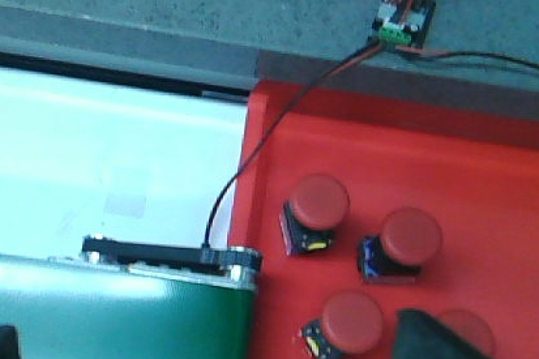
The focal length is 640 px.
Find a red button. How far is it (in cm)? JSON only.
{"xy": [353, 317], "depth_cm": 38.0}
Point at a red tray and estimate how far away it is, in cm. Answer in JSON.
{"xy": [523, 195], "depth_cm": 49.5}
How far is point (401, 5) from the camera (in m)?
0.428
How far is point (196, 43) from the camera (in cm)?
43.8
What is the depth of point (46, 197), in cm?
48.3
